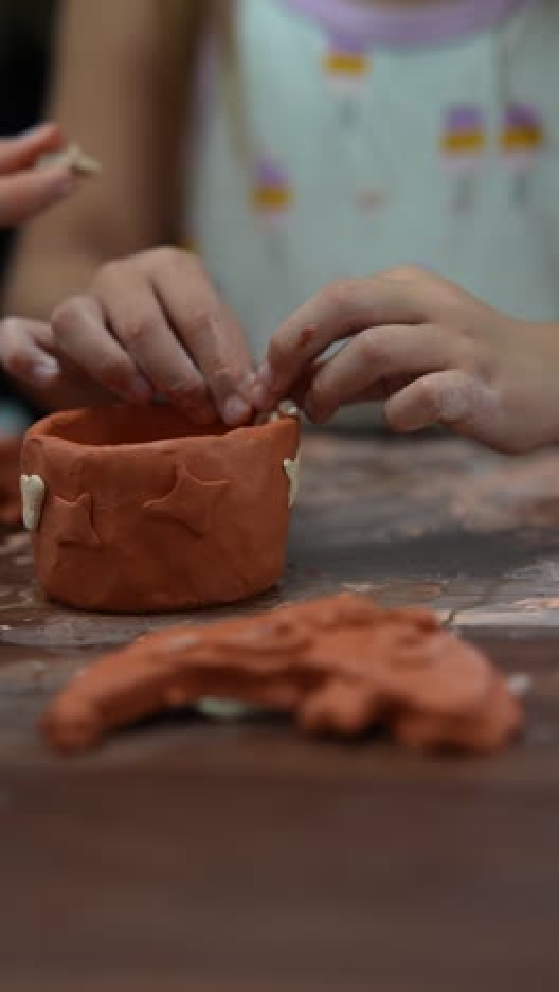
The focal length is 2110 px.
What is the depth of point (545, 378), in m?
0.627
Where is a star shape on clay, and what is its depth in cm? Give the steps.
Location: (189, 501)
Edges: (147, 511), (227, 486)
Size in the image = √((227 - 147)² + (511 - 486)²) = 84 px
Real size ≈ 2.2 cm
Depth = focal length · real size / size in the image = 2110 · 2.2 / 84 = 55.3 cm
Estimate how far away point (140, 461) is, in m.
0.554
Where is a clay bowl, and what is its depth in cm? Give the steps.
Location: (157, 507)
Edges: (24, 507), (289, 507)
Size in the image = 289 - 24 = 265 px
Real size ≈ 7.1 cm
Depth = focal length · real size / size in the image = 2110 · 7.1 / 265 = 56.5 cm
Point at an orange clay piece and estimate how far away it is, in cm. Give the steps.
Location: (301, 679)
Edges: (51, 704), (500, 679)
Size in the image = √((500 - 51)² + (704 - 679)²) = 450 px
Real size ≈ 10.3 cm
Depth = focal length · real size / size in the image = 2110 · 10.3 / 450 = 48.3 cm
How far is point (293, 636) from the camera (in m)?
0.491
